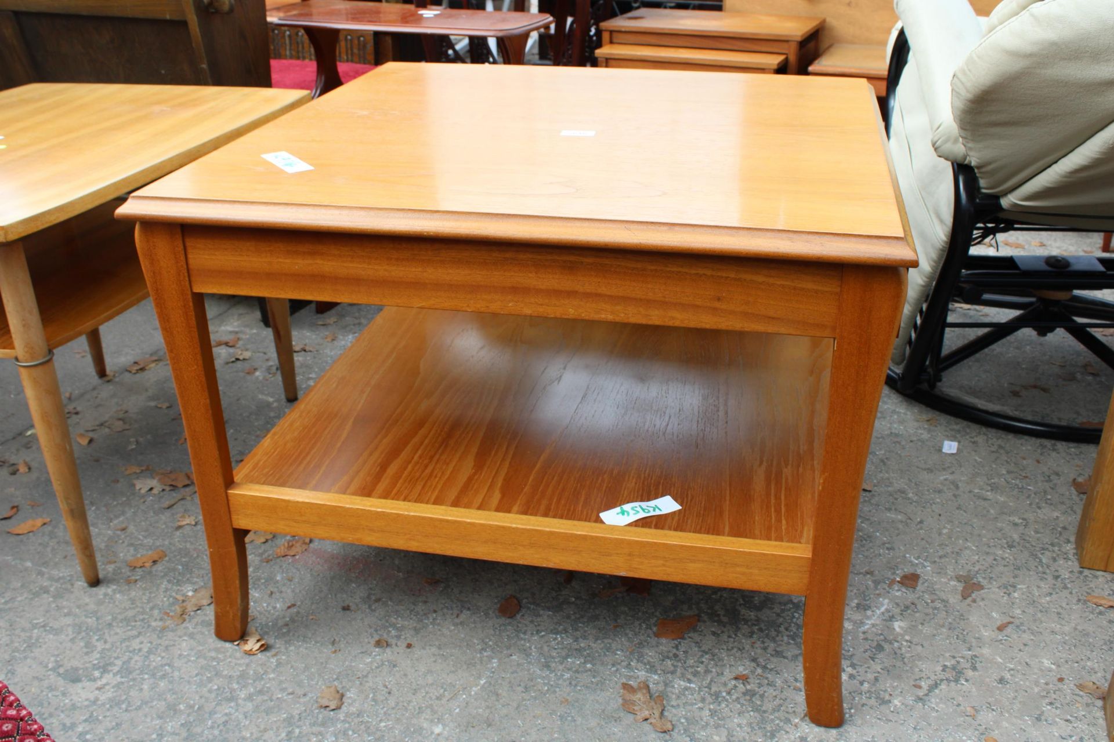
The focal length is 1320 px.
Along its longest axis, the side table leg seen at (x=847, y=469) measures 0.368m.
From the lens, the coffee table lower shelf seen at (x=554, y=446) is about 1.315m away.
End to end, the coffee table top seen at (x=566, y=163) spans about 0.665m.
